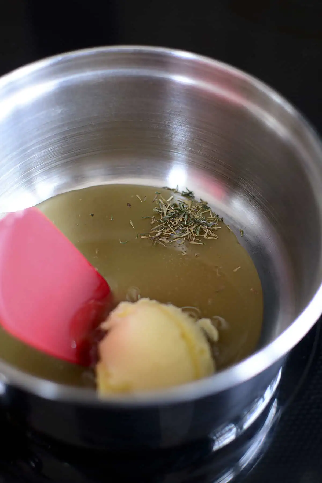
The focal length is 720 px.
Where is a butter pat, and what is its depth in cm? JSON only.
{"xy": [151, 349], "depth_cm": 27.8}
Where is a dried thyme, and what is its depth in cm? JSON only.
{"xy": [181, 219], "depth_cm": 34.9}
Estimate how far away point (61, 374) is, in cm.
29.4
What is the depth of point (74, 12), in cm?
40.4
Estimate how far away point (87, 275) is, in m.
0.32
